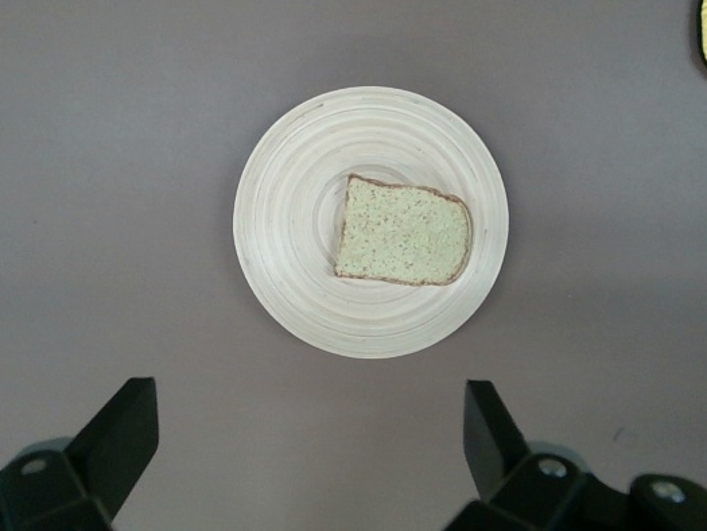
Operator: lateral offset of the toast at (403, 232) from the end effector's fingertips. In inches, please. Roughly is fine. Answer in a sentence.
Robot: Relative to the jaws, the side-to-side position of the toast at (403, 232) is 3 in right.
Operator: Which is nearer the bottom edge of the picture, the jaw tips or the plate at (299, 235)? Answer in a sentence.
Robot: The jaw tips are nearer the bottom of the picture than the plate at (299, 235).
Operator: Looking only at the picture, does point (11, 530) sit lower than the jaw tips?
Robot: Yes.
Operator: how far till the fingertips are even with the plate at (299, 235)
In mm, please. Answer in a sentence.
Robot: Along the gripper's pointing direction, the plate at (299, 235) lies ahead of the fingertips by 442 mm.
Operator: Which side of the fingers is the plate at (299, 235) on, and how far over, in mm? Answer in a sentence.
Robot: Taken left-right from the claw, the plate at (299, 235) is located 41 mm left.
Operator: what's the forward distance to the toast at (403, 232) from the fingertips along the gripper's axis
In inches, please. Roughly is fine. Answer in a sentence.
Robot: Moving straight along its axis, the tool tip reaches the level of the toast at (403, 232) after 17 in.
